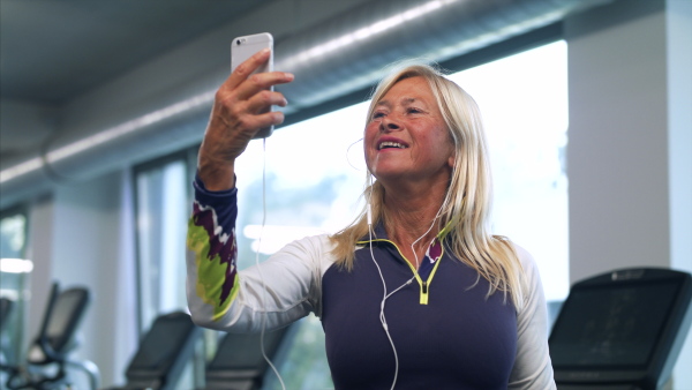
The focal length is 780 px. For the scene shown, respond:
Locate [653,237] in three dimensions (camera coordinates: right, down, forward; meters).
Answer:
(1.30, 0.18, 3.31)

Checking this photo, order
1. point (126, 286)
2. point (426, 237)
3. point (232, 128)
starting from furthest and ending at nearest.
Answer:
1. point (126, 286)
2. point (426, 237)
3. point (232, 128)

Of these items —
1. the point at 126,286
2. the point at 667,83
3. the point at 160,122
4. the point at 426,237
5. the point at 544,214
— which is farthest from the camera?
the point at 126,286

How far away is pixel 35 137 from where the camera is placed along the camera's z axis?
7930 mm

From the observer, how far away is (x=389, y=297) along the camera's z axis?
4.24ft

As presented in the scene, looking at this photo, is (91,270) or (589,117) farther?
(91,270)

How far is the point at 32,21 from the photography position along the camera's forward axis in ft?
18.0

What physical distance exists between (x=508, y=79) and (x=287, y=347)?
193 cm

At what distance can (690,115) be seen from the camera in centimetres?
340

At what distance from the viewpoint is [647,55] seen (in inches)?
135

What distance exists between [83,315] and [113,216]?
2.34m

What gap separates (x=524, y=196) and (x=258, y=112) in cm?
337

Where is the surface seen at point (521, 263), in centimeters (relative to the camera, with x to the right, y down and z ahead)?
(32, 12, 141)

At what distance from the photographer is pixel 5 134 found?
7.67m

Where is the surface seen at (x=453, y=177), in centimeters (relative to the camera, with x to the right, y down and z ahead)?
(20, -3, 148)

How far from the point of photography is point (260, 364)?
4.11 m

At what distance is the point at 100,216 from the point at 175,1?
348cm

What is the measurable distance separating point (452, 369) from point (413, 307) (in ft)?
0.39

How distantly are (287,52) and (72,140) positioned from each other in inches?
112

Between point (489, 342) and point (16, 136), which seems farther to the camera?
point (16, 136)

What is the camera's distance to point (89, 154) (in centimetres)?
627

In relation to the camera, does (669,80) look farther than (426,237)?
Yes

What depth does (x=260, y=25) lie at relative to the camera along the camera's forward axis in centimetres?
538
